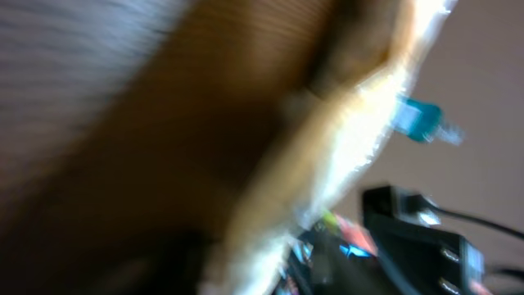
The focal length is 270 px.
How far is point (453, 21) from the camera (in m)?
0.582
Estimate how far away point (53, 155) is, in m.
0.040
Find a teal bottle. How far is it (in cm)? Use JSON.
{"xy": [421, 123], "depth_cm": 47.0}
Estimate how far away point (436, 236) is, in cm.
17.8
